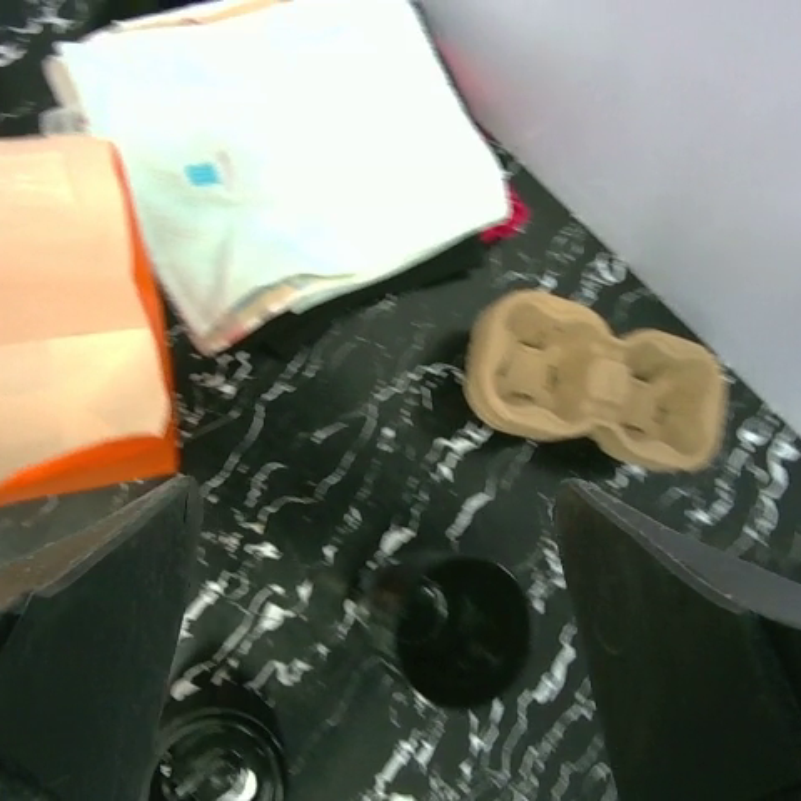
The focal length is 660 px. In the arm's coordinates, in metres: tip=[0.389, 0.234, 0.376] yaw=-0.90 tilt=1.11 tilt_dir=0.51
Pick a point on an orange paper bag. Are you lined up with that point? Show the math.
Orange paper bag: at (7, 357)
Spot straight below the gripper: (236, 534)
Offset right in the picture ≈ -0.163 m
Offset up in the picture ≈ 0.121 m
Picture right, in the arm's axes = (cos(yaw), sin(yaw)) = (cos(-0.90), sin(-0.90)) = (0.622, -0.783)
Picture up, in the arm's axes = (-sin(yaw), cos(yaw)) = (0.783, 0.622)
Move = offset right × picture right + offset up × picture up = -0.163 × (0.622, -0.783) + 0.121 × (0.783, 0.622) = (-0.007, 0.203) m
New position = tip + move = (0.389, 0.234) + (-0.007, 0.203) = (0.382, 0.437) m
Length of the move = √((-0.007)² + 0.203²) = 0.203 m
Lined up (within 0.02 m)? 0.203 ≥ 0.02, so no
